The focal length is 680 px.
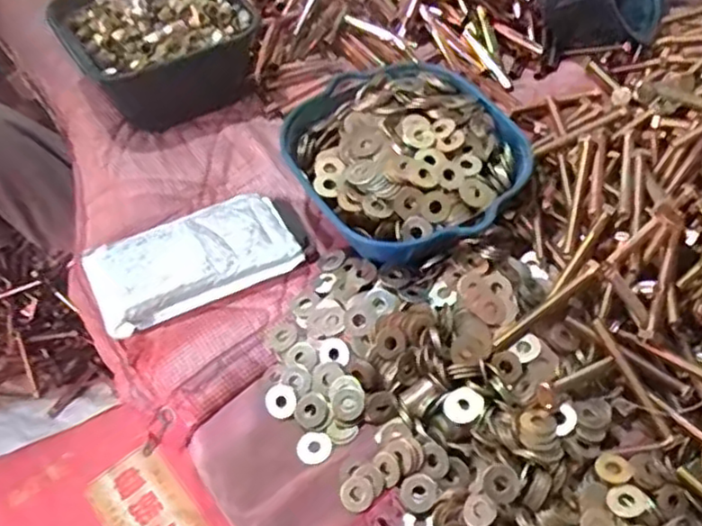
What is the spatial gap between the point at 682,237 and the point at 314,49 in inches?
16.74

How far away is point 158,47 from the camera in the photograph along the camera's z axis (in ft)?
2.166

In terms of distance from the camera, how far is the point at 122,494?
94.4 cm

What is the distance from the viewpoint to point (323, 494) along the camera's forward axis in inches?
18.76

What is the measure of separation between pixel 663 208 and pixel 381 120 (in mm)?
240

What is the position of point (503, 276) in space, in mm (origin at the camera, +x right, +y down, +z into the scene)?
(124, 11, 542)

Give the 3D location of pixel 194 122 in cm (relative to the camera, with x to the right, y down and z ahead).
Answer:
(-15.2, -13.6, 68.6)

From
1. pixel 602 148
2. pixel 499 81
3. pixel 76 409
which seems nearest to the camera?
pixel 602 148

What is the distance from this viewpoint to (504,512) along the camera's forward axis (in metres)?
0.422

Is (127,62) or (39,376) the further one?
(39,376)

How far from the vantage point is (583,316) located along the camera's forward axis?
0.527 m

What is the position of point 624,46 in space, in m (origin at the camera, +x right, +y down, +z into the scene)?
(0.293, -0.232, 0.721)

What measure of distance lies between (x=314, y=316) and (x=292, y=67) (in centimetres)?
30.7

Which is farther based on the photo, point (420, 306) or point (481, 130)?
point (481, 130)

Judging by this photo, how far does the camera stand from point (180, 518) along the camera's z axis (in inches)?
35.76

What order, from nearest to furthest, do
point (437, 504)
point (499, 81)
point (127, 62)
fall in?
1. point (437, 504)
2. point (127, 62)
3. point (499, 81)

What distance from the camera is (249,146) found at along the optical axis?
665 mm

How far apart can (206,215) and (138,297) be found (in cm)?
10.2

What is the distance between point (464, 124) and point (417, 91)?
6.2 centimetres

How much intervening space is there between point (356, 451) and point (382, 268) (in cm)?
14.7

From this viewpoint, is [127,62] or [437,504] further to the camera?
[127,62]

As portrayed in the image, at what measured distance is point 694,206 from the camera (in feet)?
1.659

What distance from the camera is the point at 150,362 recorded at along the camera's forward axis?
0.536 meters
